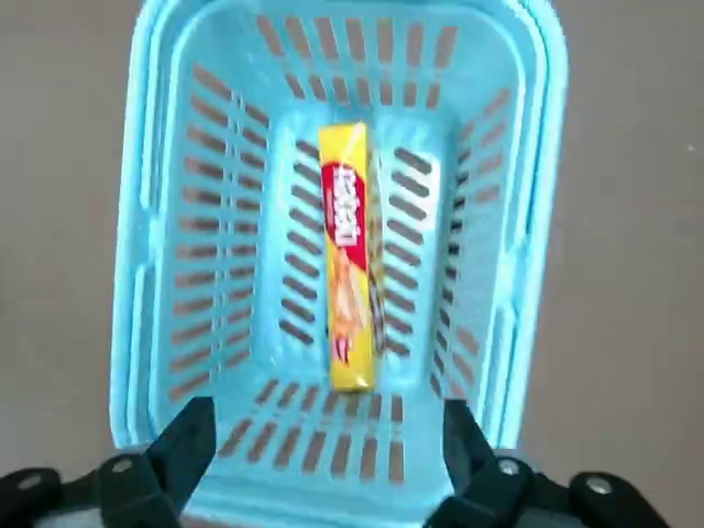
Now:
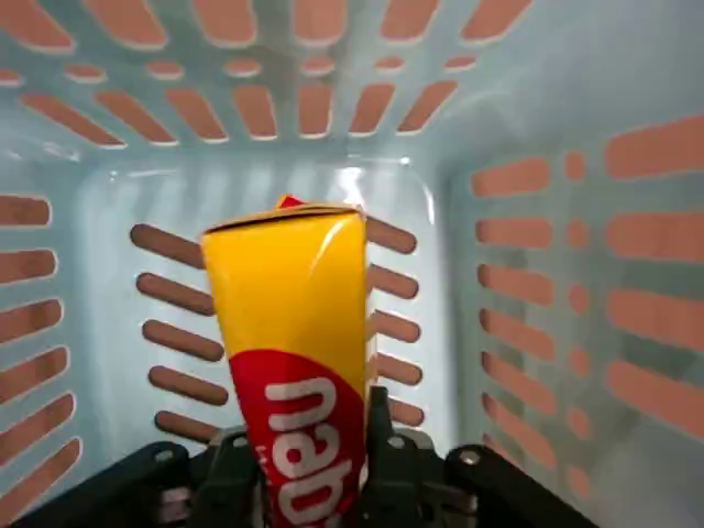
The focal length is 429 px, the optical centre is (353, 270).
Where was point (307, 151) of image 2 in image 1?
[384, 114]
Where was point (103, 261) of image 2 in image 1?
[282, 152]
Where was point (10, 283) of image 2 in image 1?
[256, 144]
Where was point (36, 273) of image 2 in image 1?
[262, 145]
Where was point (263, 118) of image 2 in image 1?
[365, 93]
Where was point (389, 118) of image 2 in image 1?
[420, 100]
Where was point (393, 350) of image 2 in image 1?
[408, 223]
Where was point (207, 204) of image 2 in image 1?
hidden
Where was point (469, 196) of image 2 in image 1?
[457, 145]
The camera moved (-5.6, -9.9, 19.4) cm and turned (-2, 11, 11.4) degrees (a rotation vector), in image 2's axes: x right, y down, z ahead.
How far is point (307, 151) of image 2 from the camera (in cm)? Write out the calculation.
Same point in image 1: (384, 114)
Lens distortion: small
Corrected for the turn = (384, 114) rotated by (2, -11, -11.4) degrees = (268, 100)
Parallax in y = 100 − 151 = -51 px
Pixels from centre = 100 − 270 = -170 px
Depth = (focal length × move down − pixels from centre × move ahead) ÷ parallax = (429 × (-9.9) − (-170) × 19.4) ÷ (-51) = (-4247.1 − (-3298)) ÷ (-51) = -949.1 ÷ (-51) = 18.6 cm
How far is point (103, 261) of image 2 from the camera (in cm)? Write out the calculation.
Same point in image 1: (282, 152)
Lens distortion: small
Corrected for the turn = (282, 152) rotated by (2, -11, -11.4) degrees = (167, 154)
Parallax in y = 154 − 261 = -107 px
Pixels from centre = 154 − 270 = -116 px
Depth = (focal length × move down − pixels from centre × move ahead) ÷ parallax = (429 × (-9.9) − (-116) × 19.4) ÷ (-107) = (-4247.1 − (-2250.4)) ÷ (-107) = -1996.7 ÷ (-107) = 18.7 cm
